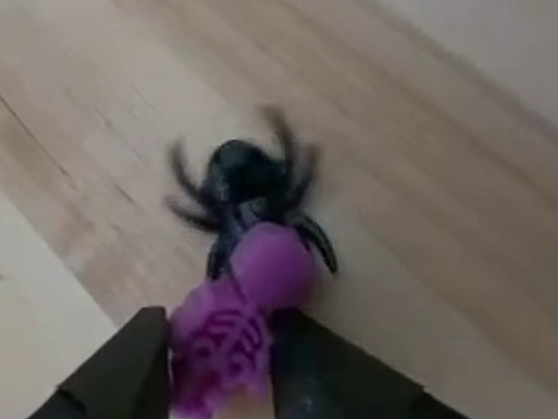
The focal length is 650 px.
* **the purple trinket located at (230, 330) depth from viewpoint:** 10.0cm
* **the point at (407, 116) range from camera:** 11.6cm
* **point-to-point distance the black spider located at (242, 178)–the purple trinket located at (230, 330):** 2.7cm
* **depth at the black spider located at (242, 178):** 11.3cm
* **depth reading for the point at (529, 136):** 11.3cm
